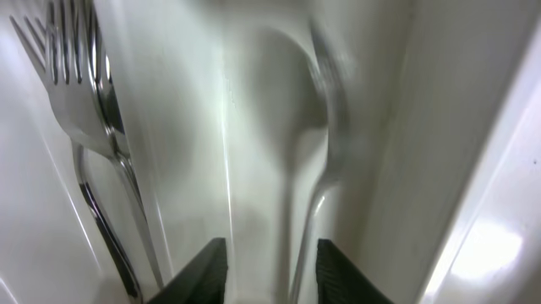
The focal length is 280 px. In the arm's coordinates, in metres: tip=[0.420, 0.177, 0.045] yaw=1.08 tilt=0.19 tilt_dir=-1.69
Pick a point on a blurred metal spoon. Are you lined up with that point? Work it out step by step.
Blurred metal spoon: pixel (338, 144)
Where the gripper would land: (286, 171)
Offset right in the image ≈ 0.024 m
Offset up in the image ≈ 0.017 m
Image right, in the arm's axes = (cos(yaw), sin(yaw)) = (cos(1.08), sin(1.08)) = (0.471, 0.882)
Image up, in the arm's axes = (-sin(yaw), cos(yaw)) = (-0.882, 0.471)
Move = offset right * image right + offset up * image up = 0.024 * (0.471, 0.882) + 0.017 * (-0.882, 0.471) = (-0.004, 0.029) m
New position = tip + move = (0.420, 0.177) + (-0.004, 0.029) = (0.416, 0.206) m
Distance to move = sqrt((-0.004)^2 + 0.029^2) = 0.029 m
Lined up (within 0.02 m)? 0.029 >= 0.02, so no
